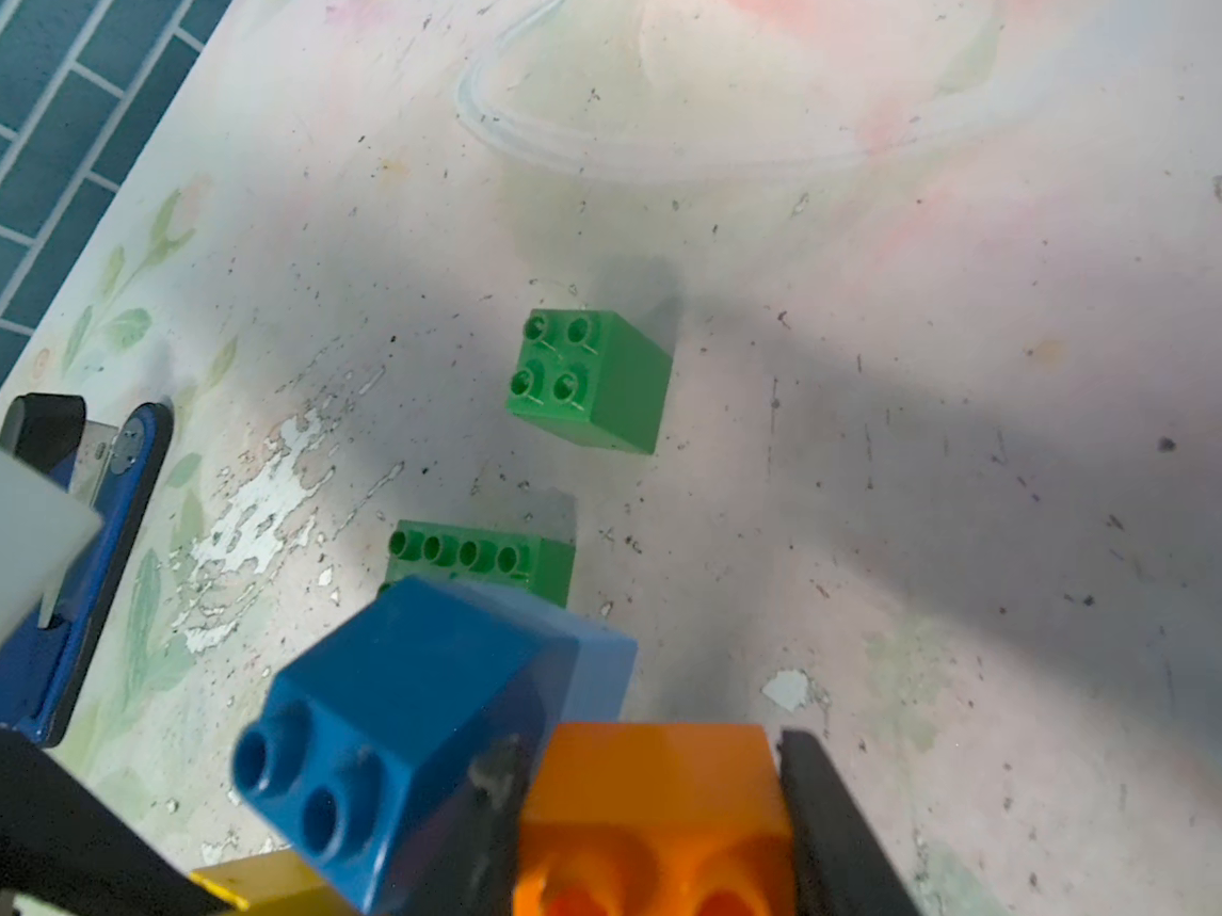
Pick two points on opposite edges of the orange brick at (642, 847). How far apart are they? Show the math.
Actual span ≈ 2.8 cm
Edges: (519, 847), (792, 847)
Span in pixels = 792 - 519 = 273 px
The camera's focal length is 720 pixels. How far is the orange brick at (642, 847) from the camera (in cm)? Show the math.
Distance = focal length * actual span / span in pixels = 720 * 2.8 / 273 = 7.4 cm
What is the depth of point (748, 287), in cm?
24.2
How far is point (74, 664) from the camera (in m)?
0.354
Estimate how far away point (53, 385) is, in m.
0.494
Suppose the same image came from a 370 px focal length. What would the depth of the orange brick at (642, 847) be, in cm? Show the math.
Distance = focal length * actual span / span in pixels = 370 * 2.8 / 273 = 3.8 cm
